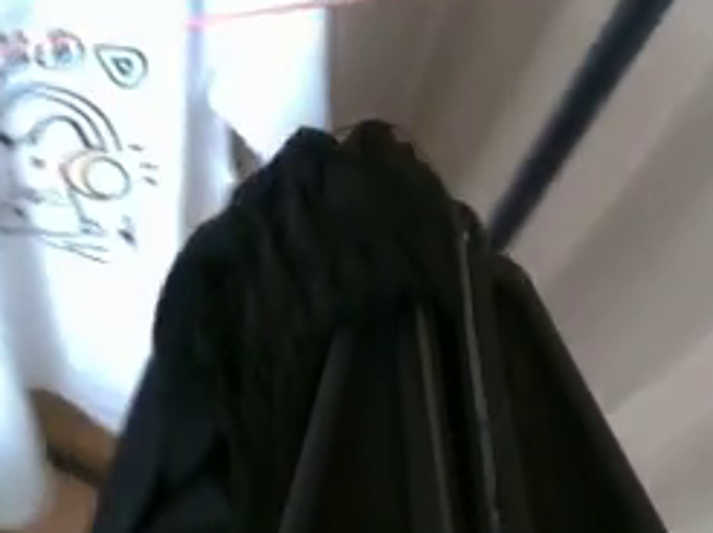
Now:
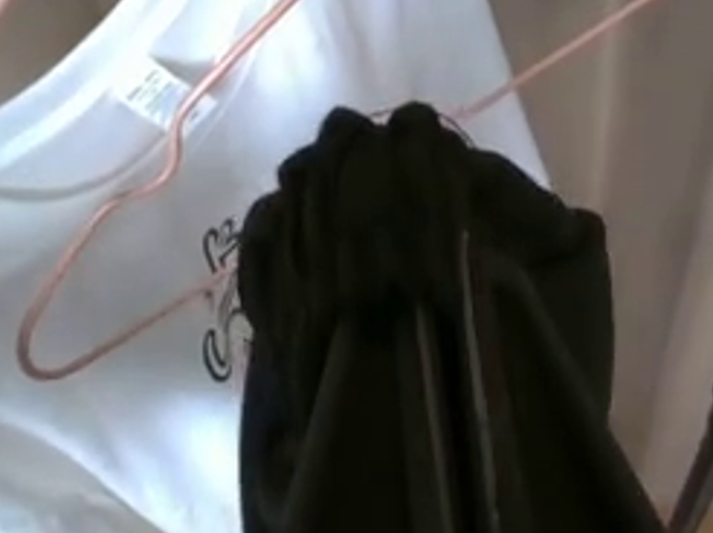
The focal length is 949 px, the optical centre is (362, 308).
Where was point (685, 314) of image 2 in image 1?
hidden
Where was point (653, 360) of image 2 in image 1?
hidden
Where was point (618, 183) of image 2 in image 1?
hidden
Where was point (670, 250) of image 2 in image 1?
hidden
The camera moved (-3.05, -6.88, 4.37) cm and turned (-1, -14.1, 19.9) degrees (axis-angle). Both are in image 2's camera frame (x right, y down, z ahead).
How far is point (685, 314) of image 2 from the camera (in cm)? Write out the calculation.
Match in image 1: hidden, so can't triangulate
Depth ≈ 85.1 cm
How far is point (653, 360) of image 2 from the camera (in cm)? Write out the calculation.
Match in image 1: hidden, so can't triangulate
Depth ≈ 94.8 cm
